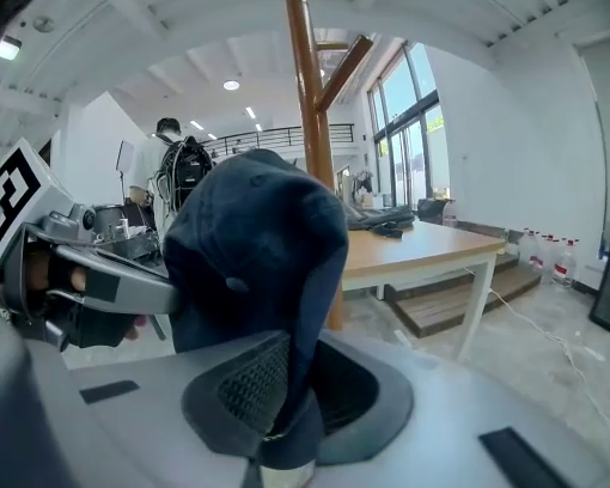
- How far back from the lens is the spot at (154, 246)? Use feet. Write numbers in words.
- four feet
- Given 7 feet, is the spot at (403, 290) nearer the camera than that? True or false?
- true
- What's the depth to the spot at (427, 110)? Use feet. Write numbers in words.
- ten feet
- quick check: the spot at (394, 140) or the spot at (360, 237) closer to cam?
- the spot at (360, 237)
